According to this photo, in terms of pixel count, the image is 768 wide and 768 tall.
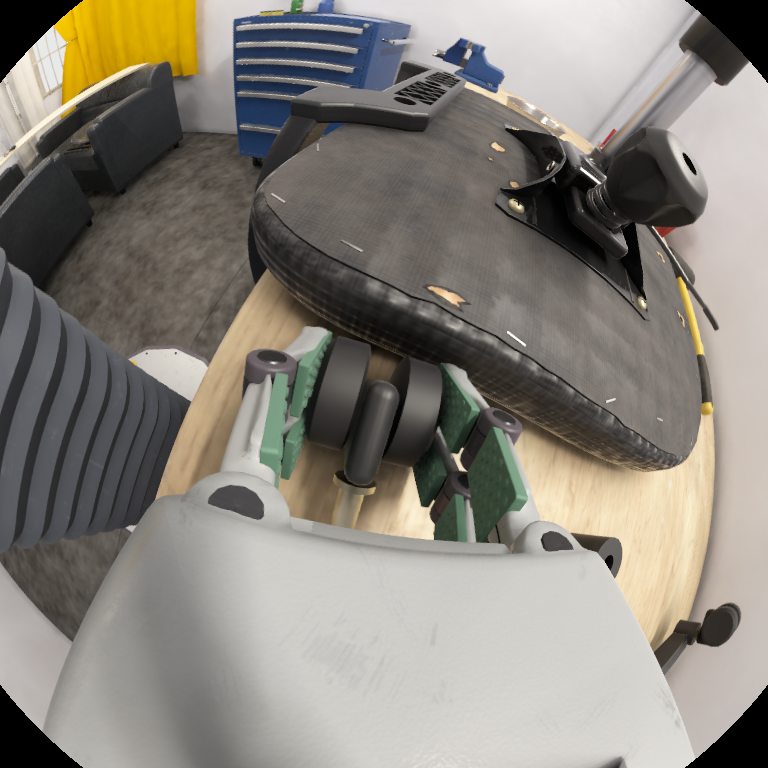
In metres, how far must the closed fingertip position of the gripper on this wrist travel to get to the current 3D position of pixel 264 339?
0.08

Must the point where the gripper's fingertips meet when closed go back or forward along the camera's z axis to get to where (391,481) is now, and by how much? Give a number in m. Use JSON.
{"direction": "forward", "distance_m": 0.024}

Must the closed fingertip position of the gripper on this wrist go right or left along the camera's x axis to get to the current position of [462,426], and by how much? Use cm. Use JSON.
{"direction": "right", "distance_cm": 3.3}

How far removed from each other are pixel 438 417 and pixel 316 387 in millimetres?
49

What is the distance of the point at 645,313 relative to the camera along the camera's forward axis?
0.17m

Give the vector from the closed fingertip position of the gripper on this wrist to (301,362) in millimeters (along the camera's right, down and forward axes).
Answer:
(-21, -18, -40)

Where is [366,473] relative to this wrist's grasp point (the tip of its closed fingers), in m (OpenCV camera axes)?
(-0.002, 0.022, -0.023)

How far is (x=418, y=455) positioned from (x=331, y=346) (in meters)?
0.06

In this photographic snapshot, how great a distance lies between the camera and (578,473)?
0.18 m

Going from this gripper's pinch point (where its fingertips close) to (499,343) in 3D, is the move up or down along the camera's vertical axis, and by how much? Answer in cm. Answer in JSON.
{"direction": "up", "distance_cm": 3.0}

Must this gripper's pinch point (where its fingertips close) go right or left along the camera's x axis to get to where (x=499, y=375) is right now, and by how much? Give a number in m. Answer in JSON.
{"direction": "right", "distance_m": 0.059}

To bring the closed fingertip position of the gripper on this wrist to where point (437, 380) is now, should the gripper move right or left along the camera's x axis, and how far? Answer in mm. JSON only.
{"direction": "right", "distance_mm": 27}

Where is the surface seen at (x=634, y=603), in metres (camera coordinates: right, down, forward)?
(0.257, 0.225, 0.160)

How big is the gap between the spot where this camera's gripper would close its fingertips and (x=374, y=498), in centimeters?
5.3

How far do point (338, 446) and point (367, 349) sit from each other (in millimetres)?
42

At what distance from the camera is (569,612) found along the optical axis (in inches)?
1.09

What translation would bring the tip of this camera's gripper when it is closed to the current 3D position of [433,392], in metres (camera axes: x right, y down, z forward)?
(0.025, -0.008, -0.013)

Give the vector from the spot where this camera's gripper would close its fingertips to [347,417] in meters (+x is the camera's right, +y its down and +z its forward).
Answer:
(-0.009, 0.001, -0.020)

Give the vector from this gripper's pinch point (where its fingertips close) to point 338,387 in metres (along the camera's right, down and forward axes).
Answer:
(-0.012, -0.010, -0.021)

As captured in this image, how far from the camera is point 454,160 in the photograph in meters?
0.16
